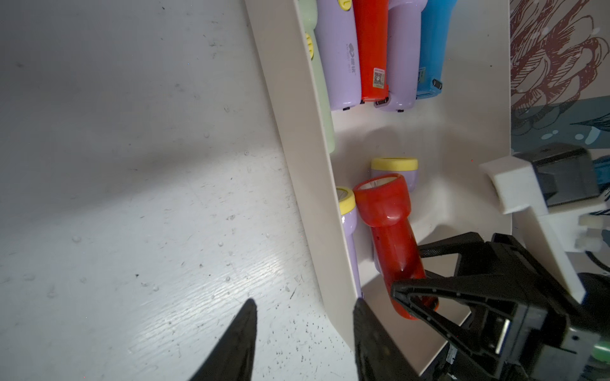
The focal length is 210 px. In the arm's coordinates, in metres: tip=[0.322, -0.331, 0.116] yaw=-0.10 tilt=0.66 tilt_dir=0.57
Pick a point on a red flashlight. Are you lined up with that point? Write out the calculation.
Red flashlight: at (382, 195)
Spot straight below the gripper: (241, 241)
Error right in the image ≈ 0.107 m
Error up in the image ≈ 0.036 m
Image right, in the arm's axes = (cos(yaw), sin(yaw)) = (cos(-0.10), sin(-0.10)) = (0.995, -0.100)
Image up, in the arm's axes = (-sin(yaw), cos(yaw)) = (0.100, 0.995)
Move = error right · image right + error up · image up = 0.107 · (0.995, -0.100) + 0.036 · (0.100, 0.995) = (0.110, 0.025) m
New position = tip + move = (0.322, -0.331) + (0.110, 0.025) = (0.432, -0.306) m
Distance to move = √(0.110² + 0.025²) = 0.113 m
Lined up (within 0.02 m)? 0.113 ≥ 0.02, so no
